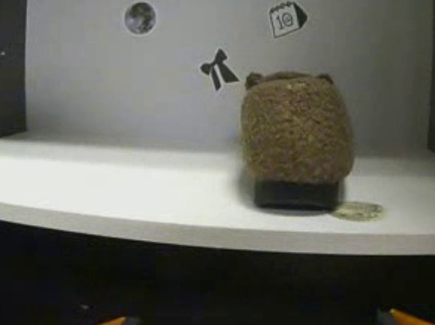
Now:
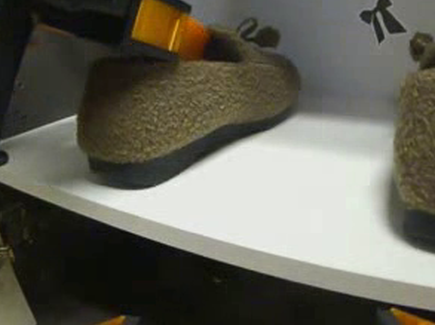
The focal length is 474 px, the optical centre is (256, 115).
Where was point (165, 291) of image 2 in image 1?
[38, 314]
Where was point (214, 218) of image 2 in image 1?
[103, 206]
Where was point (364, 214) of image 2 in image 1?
[221, 199]
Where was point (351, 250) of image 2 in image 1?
[217, 217]
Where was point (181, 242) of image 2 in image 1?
[79, 226]
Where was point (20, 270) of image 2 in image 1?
out of view
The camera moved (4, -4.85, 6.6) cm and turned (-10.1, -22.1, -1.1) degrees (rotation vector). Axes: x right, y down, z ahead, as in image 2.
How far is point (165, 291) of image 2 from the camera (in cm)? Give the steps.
Same point in image 1: (38, 314)
Lens distortion: too large to triangulate
Depth ≈ 42.9 cm
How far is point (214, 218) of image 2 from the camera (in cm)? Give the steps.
Same point in image 1: (103, 206)
Lens distortion: too large to triangulate
Depth ≈ 23.7 cm
